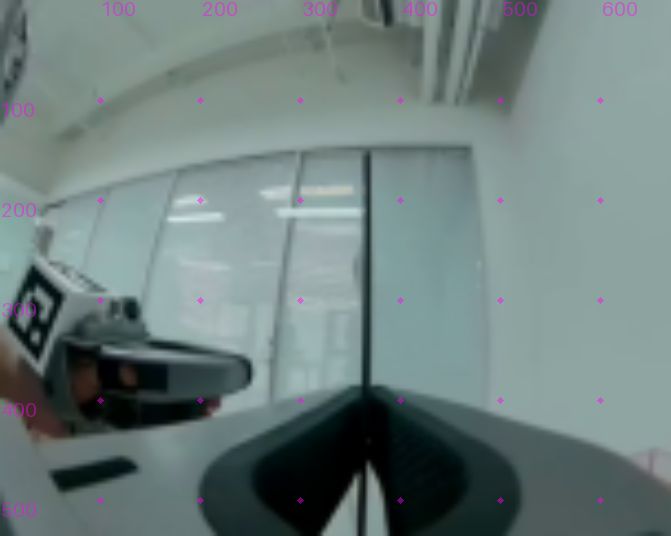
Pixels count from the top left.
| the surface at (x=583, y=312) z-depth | 0.69 m |
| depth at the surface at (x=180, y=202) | 1.71 m |
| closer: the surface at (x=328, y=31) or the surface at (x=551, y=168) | the surface at (x=551, y=168) |
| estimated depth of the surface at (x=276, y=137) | 1.66 m |
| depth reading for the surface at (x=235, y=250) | 1.51 m |
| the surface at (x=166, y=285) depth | 1.57 m |
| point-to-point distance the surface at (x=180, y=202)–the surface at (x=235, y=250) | 0.66 m |
